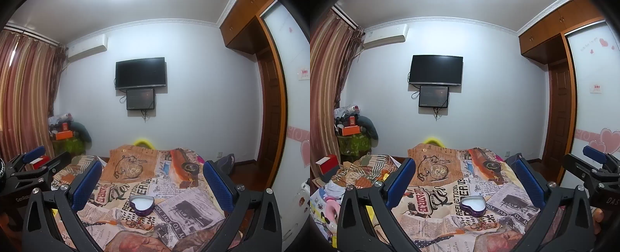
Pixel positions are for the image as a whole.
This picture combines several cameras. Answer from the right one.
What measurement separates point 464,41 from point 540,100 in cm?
169.1

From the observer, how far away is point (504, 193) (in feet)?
1.534

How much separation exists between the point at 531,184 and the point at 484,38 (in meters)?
2.106

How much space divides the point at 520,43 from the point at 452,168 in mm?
2302

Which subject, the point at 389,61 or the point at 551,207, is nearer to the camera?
the point at 551,207

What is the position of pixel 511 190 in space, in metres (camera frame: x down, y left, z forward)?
(0.312, -0.221, 0.476)

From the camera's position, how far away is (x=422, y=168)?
0.724 metres

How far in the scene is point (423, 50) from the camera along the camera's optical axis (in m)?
1.432

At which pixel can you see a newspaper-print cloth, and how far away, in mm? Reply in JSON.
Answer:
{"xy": [504, 195], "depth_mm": 442}

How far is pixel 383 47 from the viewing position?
127.7 centimetres

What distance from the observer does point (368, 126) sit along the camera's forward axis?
4.027 feet

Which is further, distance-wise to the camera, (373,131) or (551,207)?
(373,131)

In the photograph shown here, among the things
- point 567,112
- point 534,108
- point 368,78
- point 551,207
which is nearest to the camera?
point 551,207

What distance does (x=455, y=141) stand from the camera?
169.8cm

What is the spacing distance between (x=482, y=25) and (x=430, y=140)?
2102mm

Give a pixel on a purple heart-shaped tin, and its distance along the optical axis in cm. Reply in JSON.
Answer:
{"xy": [473, 205], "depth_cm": 36.4}

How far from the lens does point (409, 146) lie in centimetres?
157.3

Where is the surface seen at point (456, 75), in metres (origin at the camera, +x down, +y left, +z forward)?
(-0.667, 0.122, 1.511)

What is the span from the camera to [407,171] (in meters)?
0.093
